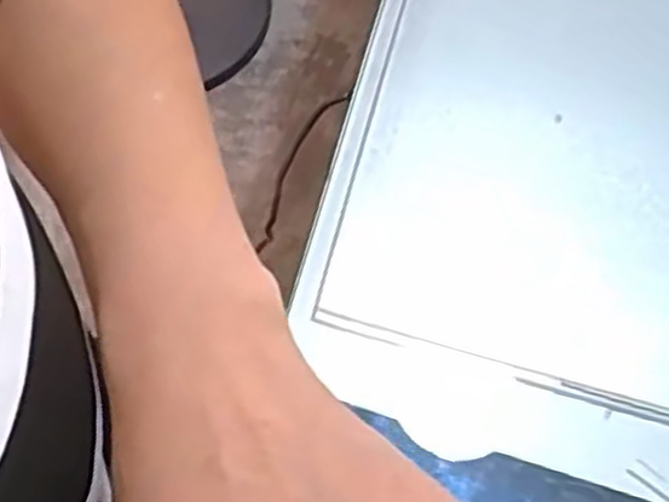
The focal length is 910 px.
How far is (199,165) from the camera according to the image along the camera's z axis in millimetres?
275

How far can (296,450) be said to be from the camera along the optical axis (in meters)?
0.220

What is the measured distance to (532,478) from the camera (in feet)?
0.894

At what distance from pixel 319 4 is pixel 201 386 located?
113.9 centimetres

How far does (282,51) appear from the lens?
1288mm

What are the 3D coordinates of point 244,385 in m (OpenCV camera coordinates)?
(-0.023, 0.034, 0.232)

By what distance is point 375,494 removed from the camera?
8.52 inches

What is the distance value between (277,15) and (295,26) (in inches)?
1.65

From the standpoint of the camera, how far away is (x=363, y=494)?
0.707 feet

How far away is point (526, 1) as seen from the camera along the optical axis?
0.426m

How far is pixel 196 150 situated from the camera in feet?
0.913

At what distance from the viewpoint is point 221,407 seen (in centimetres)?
22.6

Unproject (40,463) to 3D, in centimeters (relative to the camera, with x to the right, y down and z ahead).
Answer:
(-11.9, 8.6, 36.1)

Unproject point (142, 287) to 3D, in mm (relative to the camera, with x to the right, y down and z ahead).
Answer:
(-53, 10, 249)

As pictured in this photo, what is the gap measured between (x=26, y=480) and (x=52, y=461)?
13 mm
